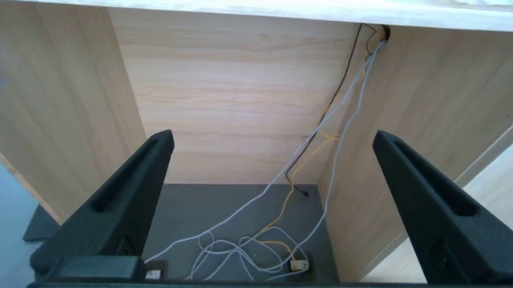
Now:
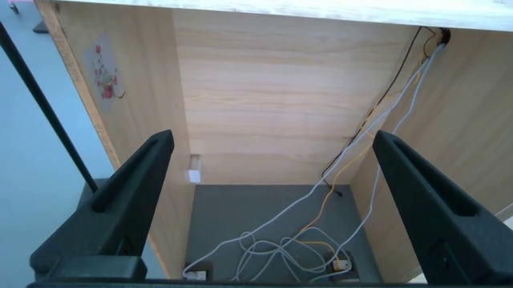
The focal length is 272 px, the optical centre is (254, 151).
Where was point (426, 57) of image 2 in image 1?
[369, 54]
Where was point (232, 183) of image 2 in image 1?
[197, 182]
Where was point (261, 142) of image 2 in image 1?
[220, 141]
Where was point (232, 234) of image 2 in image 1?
[191, 233]
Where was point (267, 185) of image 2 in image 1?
[232, 184]
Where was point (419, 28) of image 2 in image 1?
[360, 25]
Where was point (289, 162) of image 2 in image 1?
[252, 161]
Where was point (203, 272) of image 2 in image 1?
[158, 271]
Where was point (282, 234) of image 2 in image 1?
[242, 234]
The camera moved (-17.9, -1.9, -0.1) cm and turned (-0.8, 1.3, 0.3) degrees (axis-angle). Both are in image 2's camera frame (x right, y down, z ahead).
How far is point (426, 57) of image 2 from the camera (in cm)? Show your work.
Match in image 1: (369, 54)
Lens distortion: small
Corrected for the turn = (369, 54) rotated by (0.8, -1.3, -0.3) degrees = (362, 50)
Shift in x = 362 − 426 = -64 px
Pixels from centre = 362 − 254 = 108 px
Depth = (focal length × move right − pixels from centre × move ahead) ÷ shift = (272 × (-17.9) − 108 × (-0.1)) ÷ (-64) = (-4868.8 − (-10.8)) ÷ (-64) = -4858 ÷ (-64) = 75.9 cm
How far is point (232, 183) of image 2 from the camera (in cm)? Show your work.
Match in image 1: (197, 182)
Lens distortion: small
Corrected for the turn = (197, 182) rotated by (0.8, -1.3, -0.3) degrees = (191, 179)
Shift in x = 191 − 232 = -41 px
Pixels from centre = 191 − 254 = -63 px
Depth = (focal length × move right − pixels from centre × move ahead) ÷ shift = (272 × (-17.9) − (-63) × (-0.1)) ÷ (-41) = (-4868.8 − 6.3) ÷ (-41) = -4875.1 ÷ (-41) = 118.9 cm
